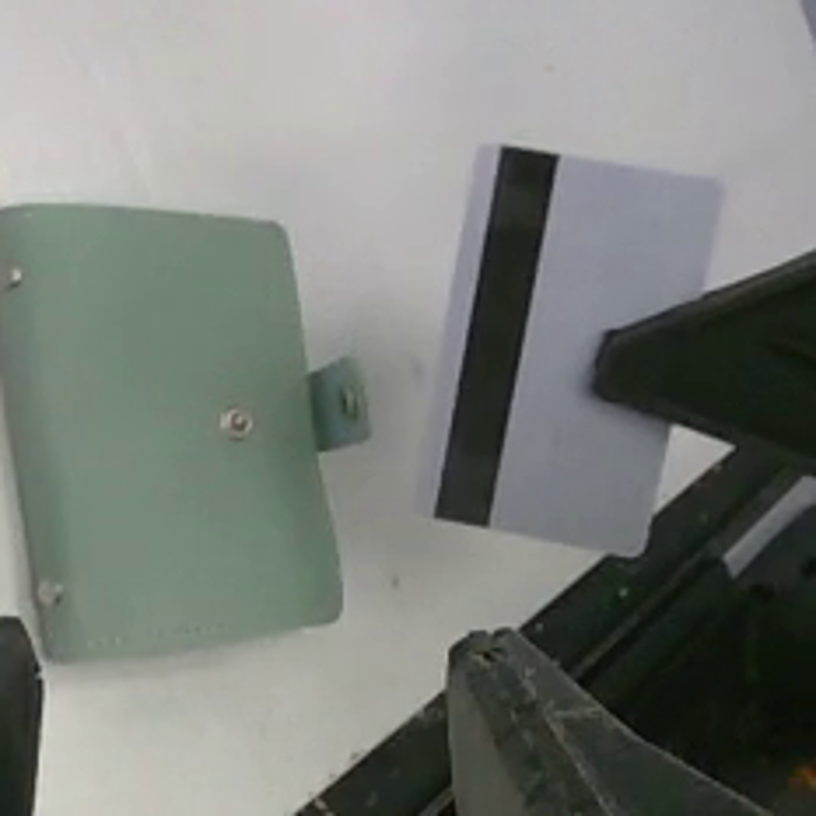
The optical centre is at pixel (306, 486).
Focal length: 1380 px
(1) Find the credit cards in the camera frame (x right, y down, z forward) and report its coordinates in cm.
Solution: (5.7, -3.2, 30.1)
